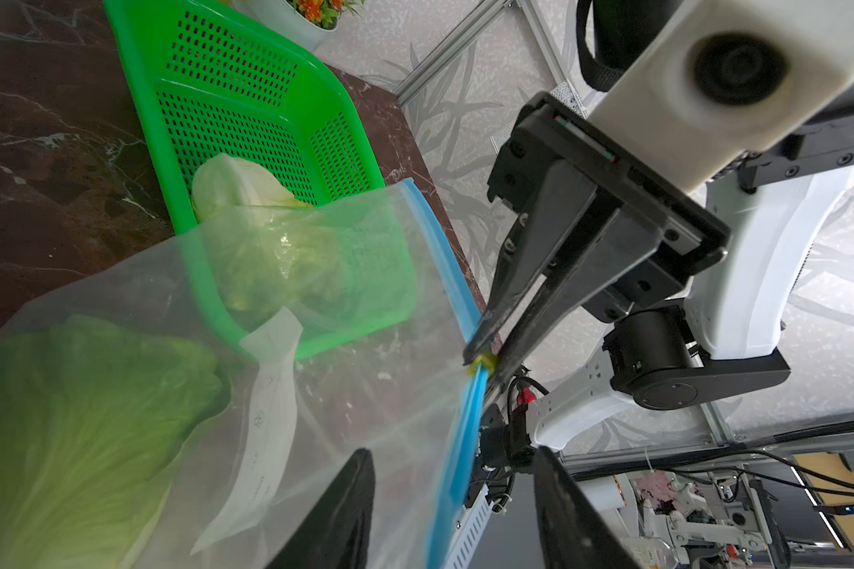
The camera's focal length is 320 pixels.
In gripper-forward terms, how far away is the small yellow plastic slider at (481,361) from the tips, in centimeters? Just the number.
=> 3.4
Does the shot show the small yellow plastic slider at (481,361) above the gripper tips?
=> yes
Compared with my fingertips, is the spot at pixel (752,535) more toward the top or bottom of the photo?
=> bottom
